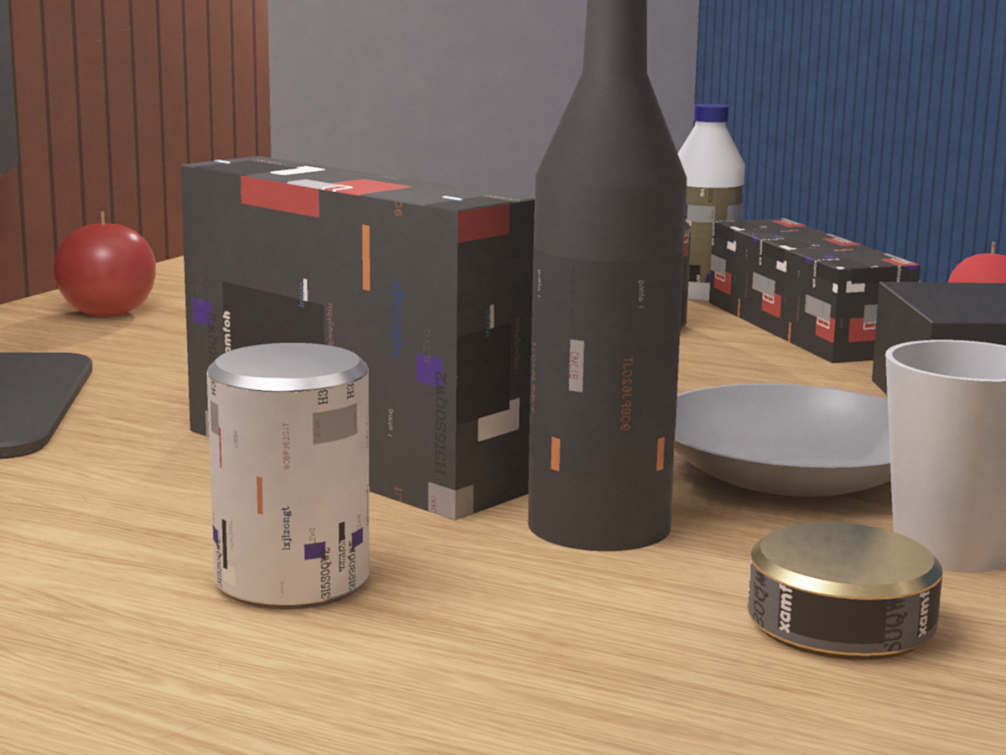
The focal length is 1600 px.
Tell me the distance between the camera and the can at (289, 474).
(a) 28.1 inches
(b) 60.3 inches
(a) 28.1 inches
Which is closer: the bowl at (785, 437), the box at (803, 284)?
(a) the bowl
(b) the box
(a) the bowl
Figure out whether the surface at (713, 126) or the surface at (304, 434) is nearer the camera.
(a) the surface at (304, 434)
(b) the surface at (713, 126)
(a) the surface at (304, 434)
What depth does the camera see the surface at (111, 387) at?
(a) 43.1 inches
(b) 23.4 inches
(a) 43.1 inches
Check: the cup at (950, 450) nearer than 50 inches to camera?
(a) Yes
(b) No
(a) Yes
For this photo, is the surface at (331, 110) or the surface at (216, 596) closer to the camera?
(a) the surface at (331, 110)
(b) the surface at (216, 596)
(b) the surface at (216, 596)
Let me know the depth of the surface at (765, 751).
(a) 11.5 inches
(b) 24.2 inches
(c) 16.7 inches
(b) 24.2 inches
